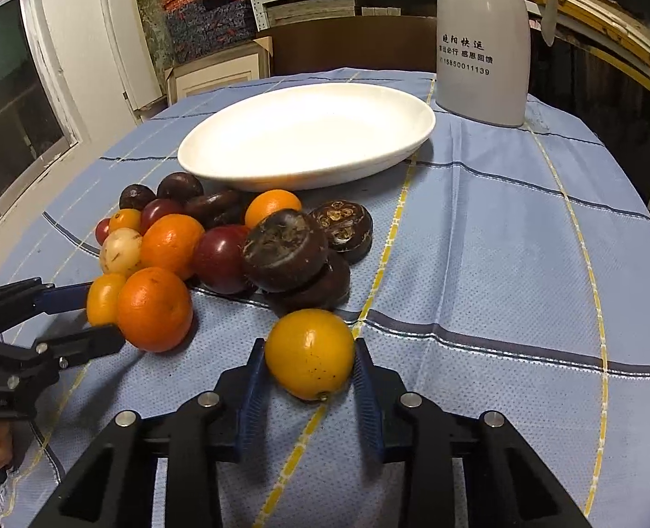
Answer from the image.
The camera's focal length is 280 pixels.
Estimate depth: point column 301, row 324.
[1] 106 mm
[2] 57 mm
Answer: 1
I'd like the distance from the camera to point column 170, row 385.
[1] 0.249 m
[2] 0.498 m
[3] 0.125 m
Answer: 3
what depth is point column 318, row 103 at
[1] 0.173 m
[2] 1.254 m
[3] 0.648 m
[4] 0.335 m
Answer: 4
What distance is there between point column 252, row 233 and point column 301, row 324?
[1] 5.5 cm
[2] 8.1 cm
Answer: 1
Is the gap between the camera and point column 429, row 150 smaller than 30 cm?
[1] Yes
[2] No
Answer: 1
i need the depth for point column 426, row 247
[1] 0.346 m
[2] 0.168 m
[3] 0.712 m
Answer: 2
